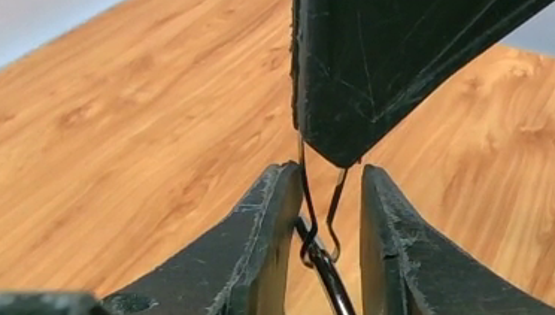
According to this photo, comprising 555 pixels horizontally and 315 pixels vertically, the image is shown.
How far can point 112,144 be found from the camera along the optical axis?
0.66 metres

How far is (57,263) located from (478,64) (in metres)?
0.49

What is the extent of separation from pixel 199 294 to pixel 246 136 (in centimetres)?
57.7

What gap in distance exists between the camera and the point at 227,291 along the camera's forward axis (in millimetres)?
80

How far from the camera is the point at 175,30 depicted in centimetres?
83.9

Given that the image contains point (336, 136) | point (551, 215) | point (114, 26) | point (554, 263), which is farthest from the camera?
point (114, 26)

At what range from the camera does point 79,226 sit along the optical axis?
574 mm

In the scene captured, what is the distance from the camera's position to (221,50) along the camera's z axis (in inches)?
31.11

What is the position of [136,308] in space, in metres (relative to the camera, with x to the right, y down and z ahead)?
(-0.015, 0.016, 0.073)

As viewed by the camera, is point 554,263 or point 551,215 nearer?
point 554,263

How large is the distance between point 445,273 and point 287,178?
54 millimetres

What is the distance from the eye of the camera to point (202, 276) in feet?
0.28

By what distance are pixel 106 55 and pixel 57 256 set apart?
322 millimetres

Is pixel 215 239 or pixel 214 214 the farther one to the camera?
pixel 214 214

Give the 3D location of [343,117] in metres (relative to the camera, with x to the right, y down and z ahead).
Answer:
(0.013, -0.008, 0.120)

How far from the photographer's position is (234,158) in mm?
630

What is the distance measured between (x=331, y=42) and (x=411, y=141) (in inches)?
21.00

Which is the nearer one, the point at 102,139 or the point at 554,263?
the point at 554,263

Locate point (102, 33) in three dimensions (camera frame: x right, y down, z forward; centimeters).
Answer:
(-22.5, -16.1, 84.4)

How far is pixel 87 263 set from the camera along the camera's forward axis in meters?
0.54

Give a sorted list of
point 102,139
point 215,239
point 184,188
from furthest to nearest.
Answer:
point 102,139
point 184,188
point 215,239

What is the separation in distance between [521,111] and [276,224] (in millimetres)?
610

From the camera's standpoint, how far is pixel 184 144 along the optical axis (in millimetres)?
652
